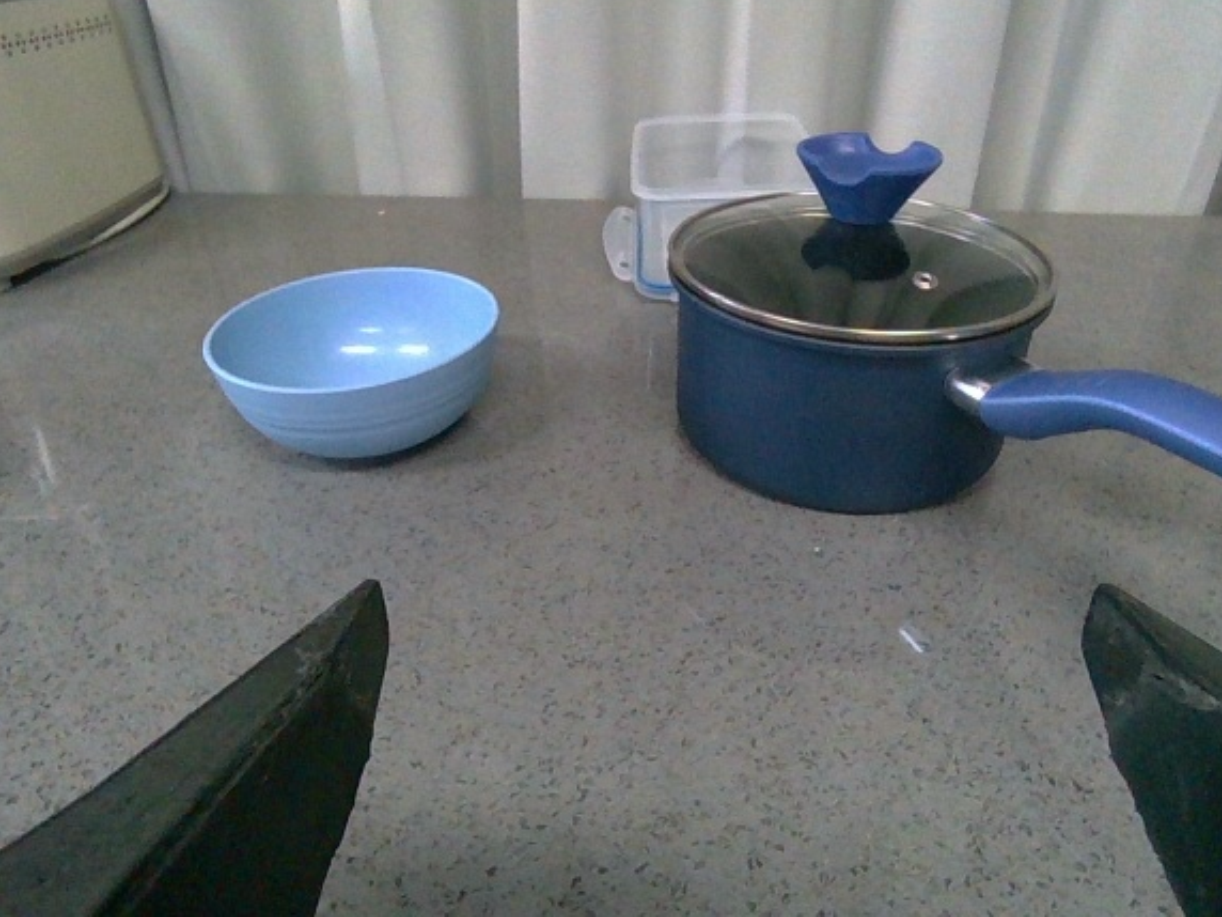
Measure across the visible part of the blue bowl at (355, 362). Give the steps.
True size ≈ 12.2 cm
Edges: (206, 362), (490, 362)
Apparent size = 490 - 206 = 284 px
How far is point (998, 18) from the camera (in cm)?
64.8
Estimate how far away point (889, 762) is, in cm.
26.0
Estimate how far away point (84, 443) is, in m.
0.418
